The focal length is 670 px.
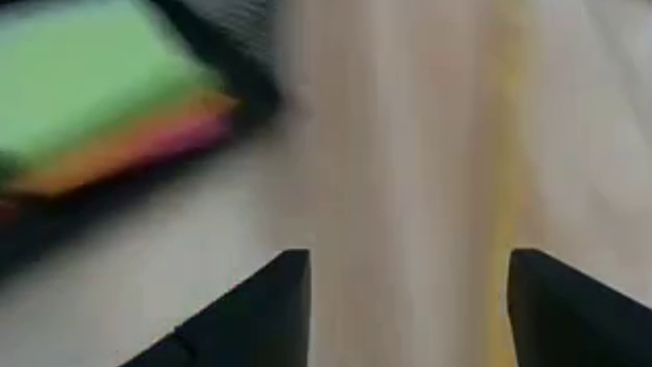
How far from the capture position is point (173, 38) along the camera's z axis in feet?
0.735

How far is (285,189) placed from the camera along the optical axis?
20.1cm

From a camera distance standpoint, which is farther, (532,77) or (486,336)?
(532,77)

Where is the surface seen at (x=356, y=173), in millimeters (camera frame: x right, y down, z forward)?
(9, -3, 207)

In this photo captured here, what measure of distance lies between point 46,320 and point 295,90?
104 millimetres

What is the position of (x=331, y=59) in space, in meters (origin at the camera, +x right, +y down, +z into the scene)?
(0.002, -0.044, 0.237)

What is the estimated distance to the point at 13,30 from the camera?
8.76 inches

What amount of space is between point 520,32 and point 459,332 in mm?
129

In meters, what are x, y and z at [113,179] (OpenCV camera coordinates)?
(-0.059, -0.001, 0.189)

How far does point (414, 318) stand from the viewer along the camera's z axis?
17.8 centimetres

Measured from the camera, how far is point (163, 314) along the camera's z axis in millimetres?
175

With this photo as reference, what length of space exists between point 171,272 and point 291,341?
0.335 feet

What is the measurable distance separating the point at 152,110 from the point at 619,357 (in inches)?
6.20

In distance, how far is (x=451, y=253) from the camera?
0.626ft

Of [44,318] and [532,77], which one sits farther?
[532,77]

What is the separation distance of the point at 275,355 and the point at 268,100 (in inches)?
5.44

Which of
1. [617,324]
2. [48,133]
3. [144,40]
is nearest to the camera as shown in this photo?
[617,324]

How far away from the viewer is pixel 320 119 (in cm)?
21.9

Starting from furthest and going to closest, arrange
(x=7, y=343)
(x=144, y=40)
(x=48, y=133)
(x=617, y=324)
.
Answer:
(x=144, y=40)
(x=48, y=133)
(x=7, y=343)
(x=617, y=324)

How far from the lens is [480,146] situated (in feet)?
0.710

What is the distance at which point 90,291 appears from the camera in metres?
0.178

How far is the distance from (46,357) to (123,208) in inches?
1.72
